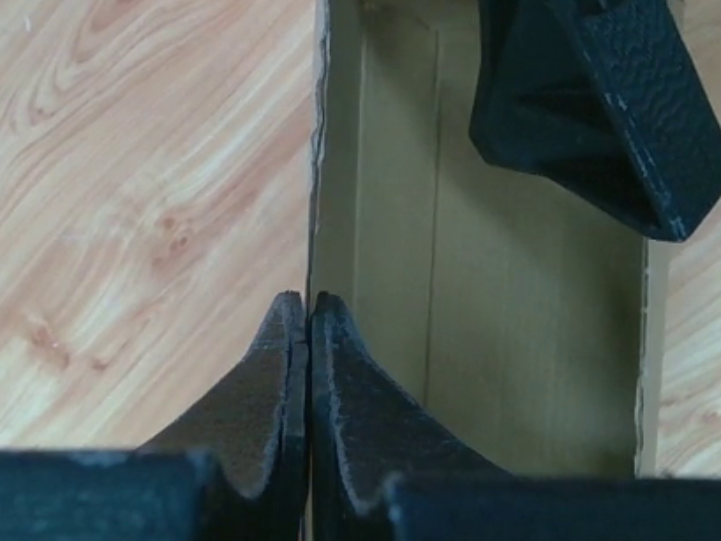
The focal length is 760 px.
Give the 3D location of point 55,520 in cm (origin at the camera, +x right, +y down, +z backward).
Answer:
(-1.3, 1.0, -3.1)

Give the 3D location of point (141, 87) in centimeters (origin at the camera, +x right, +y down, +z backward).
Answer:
(-10.2, -8.6, -34.6)

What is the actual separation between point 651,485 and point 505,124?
0.167 meters

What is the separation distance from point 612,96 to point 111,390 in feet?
0.959

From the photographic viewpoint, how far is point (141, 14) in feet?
1.128

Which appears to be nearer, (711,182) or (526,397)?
(711,182)

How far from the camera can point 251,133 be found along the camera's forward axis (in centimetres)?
33.1

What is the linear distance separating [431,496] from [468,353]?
0.893ft

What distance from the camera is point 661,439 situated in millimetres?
289

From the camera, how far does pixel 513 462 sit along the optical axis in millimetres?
302

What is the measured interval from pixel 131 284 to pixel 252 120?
0.319 ft

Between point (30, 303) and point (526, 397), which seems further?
point (30, 303)

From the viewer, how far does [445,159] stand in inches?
11.68

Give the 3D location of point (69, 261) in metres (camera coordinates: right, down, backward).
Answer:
(-0.142, -0.004, -0.364)

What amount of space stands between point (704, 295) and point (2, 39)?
341 millimetres

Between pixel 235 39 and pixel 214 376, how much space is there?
0.495ft

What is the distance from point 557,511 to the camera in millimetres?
33

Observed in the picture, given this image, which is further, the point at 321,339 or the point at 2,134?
the point at 2,134

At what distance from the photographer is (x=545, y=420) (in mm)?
297

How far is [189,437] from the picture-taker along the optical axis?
3.14 inches

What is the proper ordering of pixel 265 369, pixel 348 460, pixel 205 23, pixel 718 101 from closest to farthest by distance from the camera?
pixel 348 460 → pixel 265 369 → pixel 718 101 → pixel 205 23

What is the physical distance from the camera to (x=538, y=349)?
11.64 inches

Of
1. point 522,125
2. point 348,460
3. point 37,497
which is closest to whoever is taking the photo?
point 37,497
